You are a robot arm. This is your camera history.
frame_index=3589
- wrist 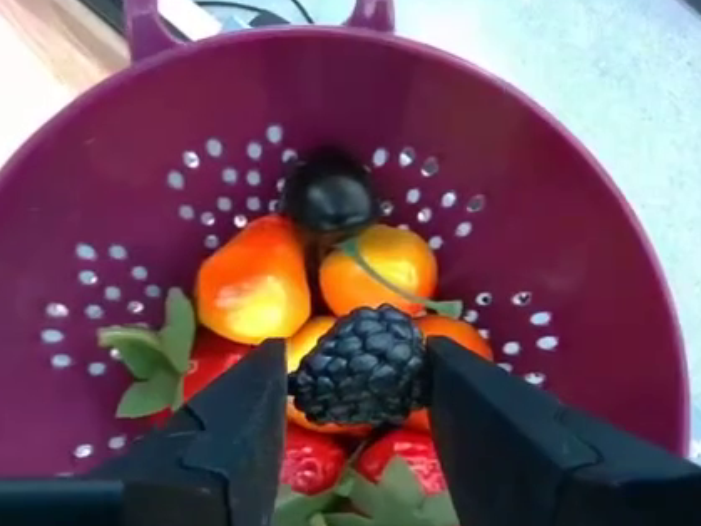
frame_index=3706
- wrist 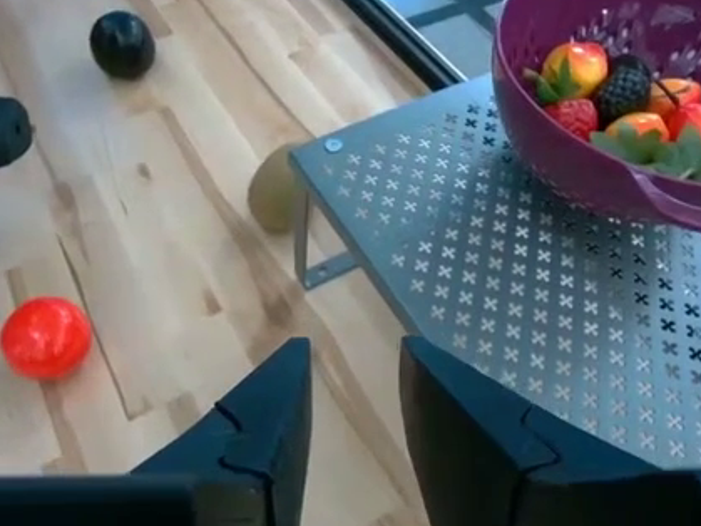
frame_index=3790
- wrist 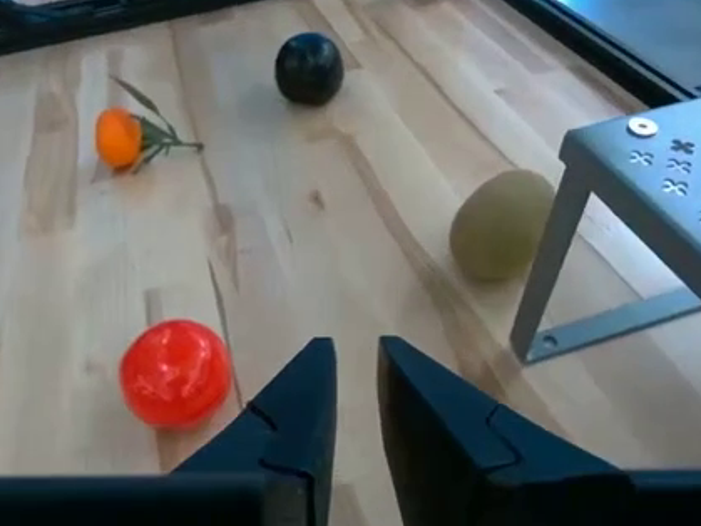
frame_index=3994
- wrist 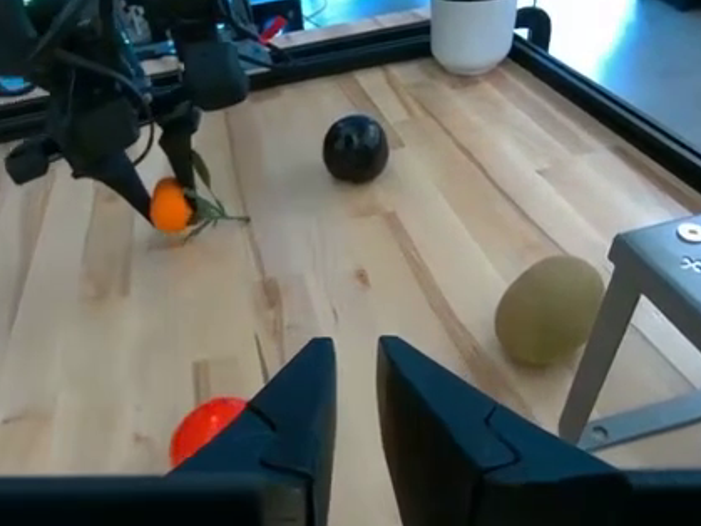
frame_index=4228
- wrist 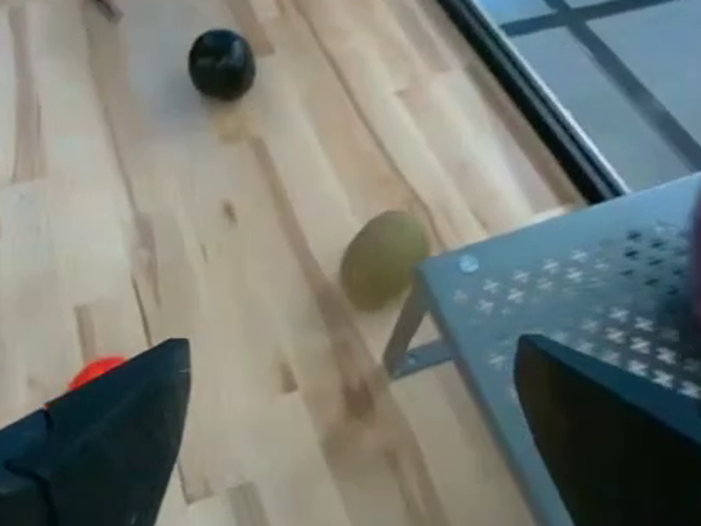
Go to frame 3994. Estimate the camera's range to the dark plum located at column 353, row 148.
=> 46.4 cm
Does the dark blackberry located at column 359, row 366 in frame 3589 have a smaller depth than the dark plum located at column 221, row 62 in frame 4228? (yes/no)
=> yes
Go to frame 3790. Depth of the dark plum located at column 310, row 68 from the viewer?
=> 44.2 cm
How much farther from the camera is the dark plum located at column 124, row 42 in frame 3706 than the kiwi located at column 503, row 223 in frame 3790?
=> 19.2 cm
